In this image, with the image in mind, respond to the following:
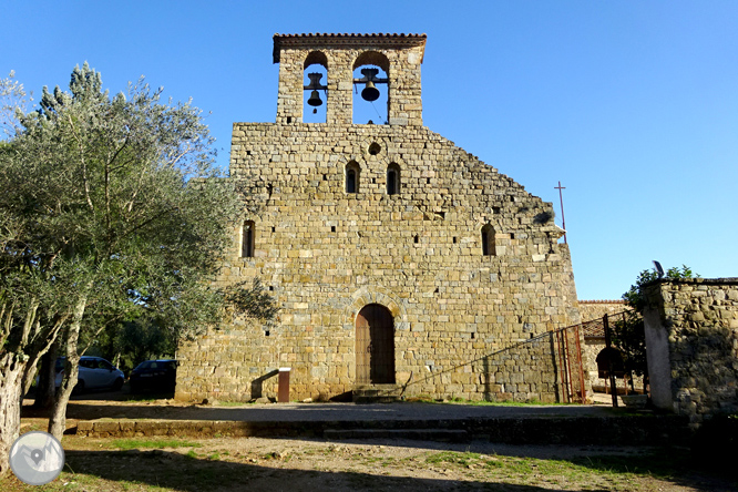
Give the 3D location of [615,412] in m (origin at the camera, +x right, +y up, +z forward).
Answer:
(4.66, -3.15, 9.29)

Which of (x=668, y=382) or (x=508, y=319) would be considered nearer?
(x=668, y=382)

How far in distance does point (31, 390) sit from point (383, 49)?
17.4m

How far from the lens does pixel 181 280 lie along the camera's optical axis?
9352 millimetres

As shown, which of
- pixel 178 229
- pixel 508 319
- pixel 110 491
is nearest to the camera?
pixel 110 491

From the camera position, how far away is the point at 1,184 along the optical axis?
7.70 meters

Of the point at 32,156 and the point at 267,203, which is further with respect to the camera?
the point at 267,203

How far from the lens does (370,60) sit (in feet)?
52.5

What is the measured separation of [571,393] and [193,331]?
9.79 m

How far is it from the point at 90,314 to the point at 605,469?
7.95 m

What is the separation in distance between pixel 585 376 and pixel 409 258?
611 cm

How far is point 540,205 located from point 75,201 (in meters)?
11.8

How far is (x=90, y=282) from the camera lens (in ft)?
22.8

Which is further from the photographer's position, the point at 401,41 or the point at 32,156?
the point at 401,41

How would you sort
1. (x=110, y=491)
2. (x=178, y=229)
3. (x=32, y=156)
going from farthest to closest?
(x=178, y=229)
(x=32, y=156)
(x=110, y=491)

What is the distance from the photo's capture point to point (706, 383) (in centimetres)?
851

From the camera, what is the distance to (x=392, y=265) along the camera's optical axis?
45.9 feet

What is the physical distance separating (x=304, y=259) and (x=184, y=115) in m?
5.84

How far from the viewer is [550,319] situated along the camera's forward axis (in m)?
13.7

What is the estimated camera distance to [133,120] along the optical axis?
8.55 metres

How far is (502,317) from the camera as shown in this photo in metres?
13.7

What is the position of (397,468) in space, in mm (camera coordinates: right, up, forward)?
(381, -2993, 6621)

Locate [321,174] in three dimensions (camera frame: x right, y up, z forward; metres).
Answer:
(-1.40, 2.12, 14.61)
